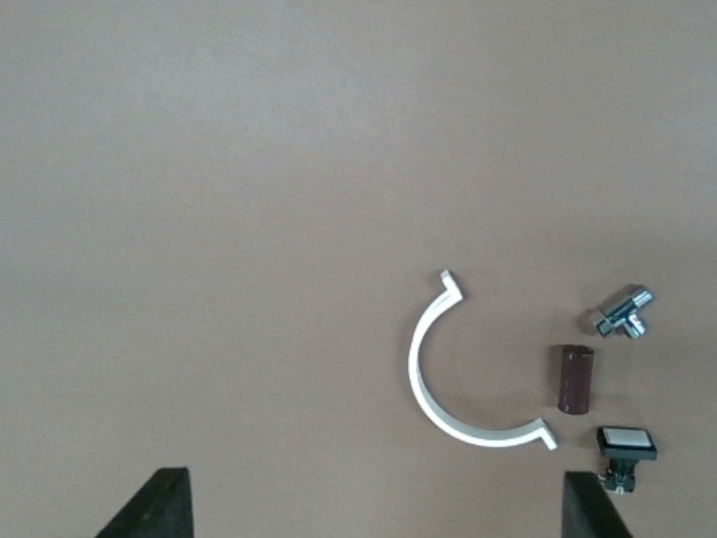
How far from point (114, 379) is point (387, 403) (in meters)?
0.28

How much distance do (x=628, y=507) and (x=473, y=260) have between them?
0.976 feet

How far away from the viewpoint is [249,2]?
58.0cm

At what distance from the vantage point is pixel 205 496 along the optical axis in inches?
26.78

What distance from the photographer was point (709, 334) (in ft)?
1.86

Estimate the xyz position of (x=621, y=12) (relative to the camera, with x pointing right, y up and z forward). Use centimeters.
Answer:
(23.0, 22.5, 53.0)

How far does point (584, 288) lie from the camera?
0.58 m

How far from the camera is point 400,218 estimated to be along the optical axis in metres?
0.59

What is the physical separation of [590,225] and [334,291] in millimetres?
251

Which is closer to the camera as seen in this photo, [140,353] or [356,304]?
[356,304]

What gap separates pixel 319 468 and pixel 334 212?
0.870ft

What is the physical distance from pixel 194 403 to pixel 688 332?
1.622 ft

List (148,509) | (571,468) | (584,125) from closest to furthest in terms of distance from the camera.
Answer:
1. (148,509)
2. (584,125)
3. (571,468)

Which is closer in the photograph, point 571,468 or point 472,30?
point 472,30

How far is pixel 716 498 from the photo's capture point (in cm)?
59.4

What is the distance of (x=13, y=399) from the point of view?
2.276 ft

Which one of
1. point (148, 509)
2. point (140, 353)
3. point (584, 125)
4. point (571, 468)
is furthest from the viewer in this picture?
point (140, 353)

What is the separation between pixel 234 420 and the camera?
0.66m

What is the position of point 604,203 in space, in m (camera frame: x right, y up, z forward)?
(0.226, 0.060, 0.561)

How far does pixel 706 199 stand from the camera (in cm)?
54.6

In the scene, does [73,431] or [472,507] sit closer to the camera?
[472,507]

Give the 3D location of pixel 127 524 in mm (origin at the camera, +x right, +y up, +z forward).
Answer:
(-45, -50, 127)

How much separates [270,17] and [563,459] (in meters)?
0.51
